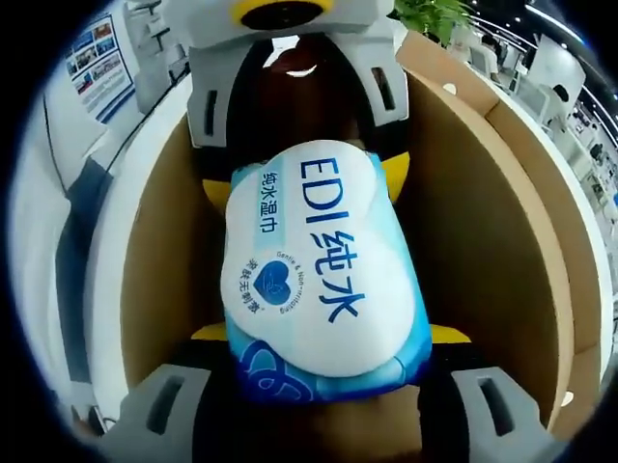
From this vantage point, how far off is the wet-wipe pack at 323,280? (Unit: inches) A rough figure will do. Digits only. 3
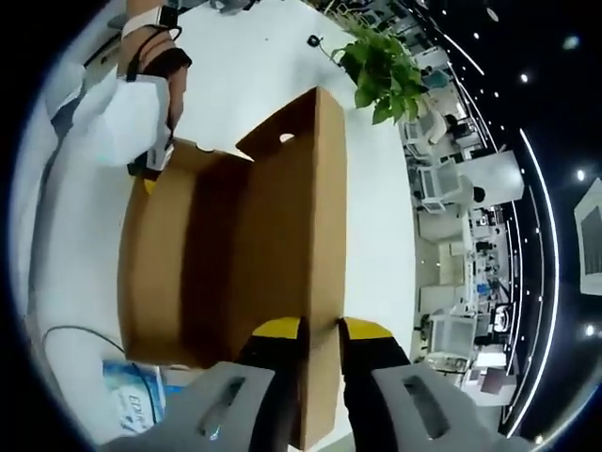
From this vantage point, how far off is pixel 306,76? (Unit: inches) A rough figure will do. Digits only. 21
